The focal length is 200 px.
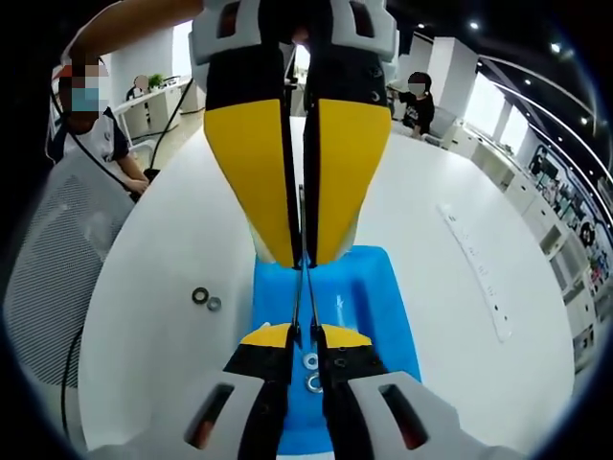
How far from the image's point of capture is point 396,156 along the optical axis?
1.610ft

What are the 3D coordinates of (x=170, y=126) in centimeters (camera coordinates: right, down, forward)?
(-219.1, -172.9, 234.1)

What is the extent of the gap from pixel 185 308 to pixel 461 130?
3600 mm

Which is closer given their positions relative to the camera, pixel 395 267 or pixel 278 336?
pixel 278 336

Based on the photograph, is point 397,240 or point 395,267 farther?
point 397,240

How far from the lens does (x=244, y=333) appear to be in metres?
0.17

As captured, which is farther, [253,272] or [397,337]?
[253,272]

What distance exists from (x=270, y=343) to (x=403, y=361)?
115 millimetres

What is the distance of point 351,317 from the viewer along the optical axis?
0.19 metres

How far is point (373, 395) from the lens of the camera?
4.8 cm

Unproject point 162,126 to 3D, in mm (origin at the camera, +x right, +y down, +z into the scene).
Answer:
(-2328, -1714, 2269)

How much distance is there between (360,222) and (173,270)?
25.5cm

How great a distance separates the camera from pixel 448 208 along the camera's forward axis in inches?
14.13

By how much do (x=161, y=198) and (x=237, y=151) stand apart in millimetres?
321

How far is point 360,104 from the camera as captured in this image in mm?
46

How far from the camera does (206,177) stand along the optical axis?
0.32 m

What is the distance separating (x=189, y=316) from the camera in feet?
0.54
